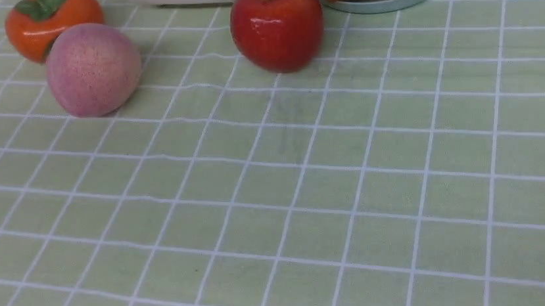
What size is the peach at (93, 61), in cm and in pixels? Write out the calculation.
Real size ≈ 8.1 cm
Edges: (93, 23), (93, 116)
Size in pixels = 116 - 23 = 93 px
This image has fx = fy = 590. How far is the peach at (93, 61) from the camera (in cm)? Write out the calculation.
Depth = focal length * real size / size in pixels = 590 * 8.1 / 93 = 51.4 cm
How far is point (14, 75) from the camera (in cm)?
61.4
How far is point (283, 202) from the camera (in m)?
0.450
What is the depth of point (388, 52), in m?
0.531
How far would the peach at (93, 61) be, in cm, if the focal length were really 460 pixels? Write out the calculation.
Depth = focal length * real size / size in pixels = 460 * 8.1 / 93 = 40.1 cm
